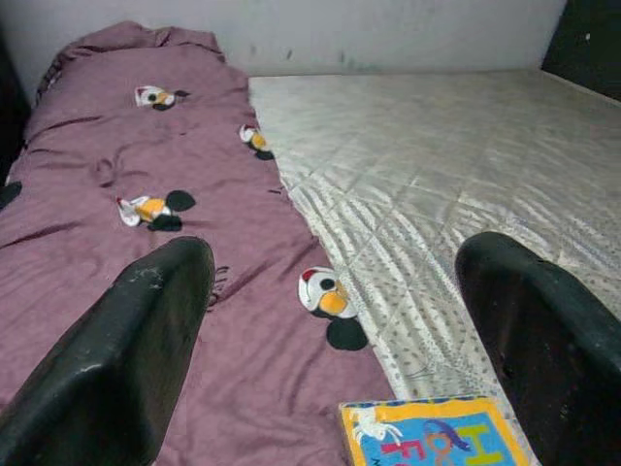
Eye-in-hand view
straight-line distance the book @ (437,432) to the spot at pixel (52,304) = 45.0 cm
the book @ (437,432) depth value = 37.4 cm
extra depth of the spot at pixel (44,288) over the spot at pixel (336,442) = 14.7 cm
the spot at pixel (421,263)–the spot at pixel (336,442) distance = 32.2 cm
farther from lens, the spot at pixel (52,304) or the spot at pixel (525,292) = the spot at pixel (52,304)
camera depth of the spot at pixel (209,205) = 64.1 cm
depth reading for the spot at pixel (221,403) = 36.9 cm
